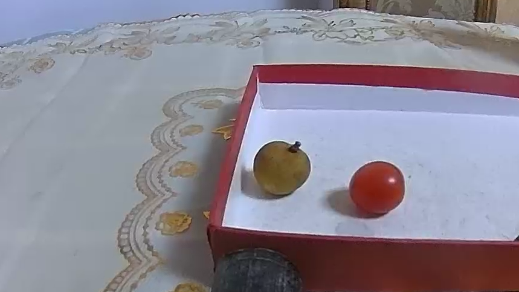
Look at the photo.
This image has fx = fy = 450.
Panning which way, right or left, would be a mistake if you want the tray @ (480, 145) centred in the shot?
left
To shove the tray @ (480, 145) toward the middle of the image, which side of it do you press on, right or left?
right
